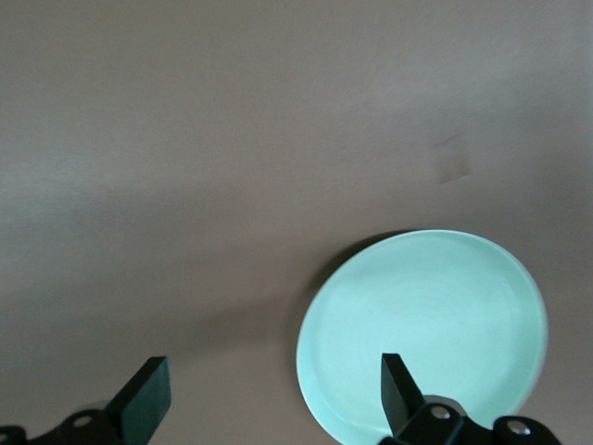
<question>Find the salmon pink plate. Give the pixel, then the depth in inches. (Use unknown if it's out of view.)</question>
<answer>unknown</answer>
<question>What distance along the pointing axis separates the jaws from the green plate at (436, 320), in inches? Round it. (Use unknown if it's out of view.)</question>
<answer>about 4 inches</answer>
